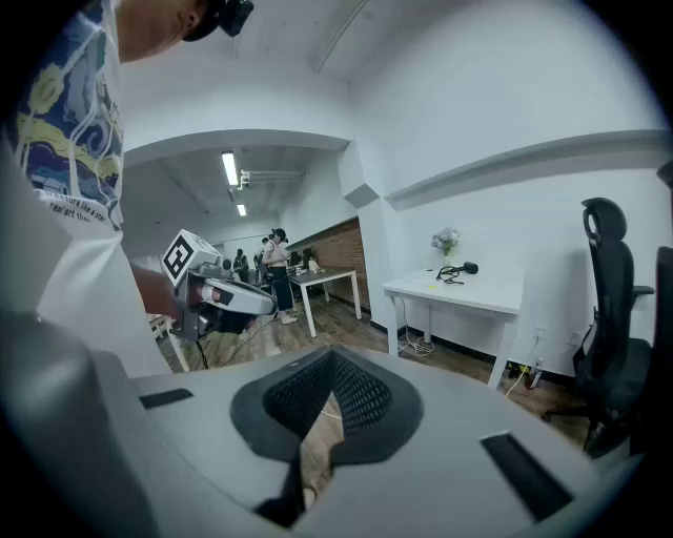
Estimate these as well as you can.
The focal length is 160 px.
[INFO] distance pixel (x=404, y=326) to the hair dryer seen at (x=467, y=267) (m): 1.0
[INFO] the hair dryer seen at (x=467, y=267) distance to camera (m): 1.0
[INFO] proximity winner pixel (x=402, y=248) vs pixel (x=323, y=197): pixel (x=402, y=248)
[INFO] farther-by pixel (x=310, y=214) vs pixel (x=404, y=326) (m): 1.7
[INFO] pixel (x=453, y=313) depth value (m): 1.2
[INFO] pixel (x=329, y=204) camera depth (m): 2.6
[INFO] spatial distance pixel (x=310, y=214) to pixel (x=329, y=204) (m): 0.9
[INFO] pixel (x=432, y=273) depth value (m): 1.2
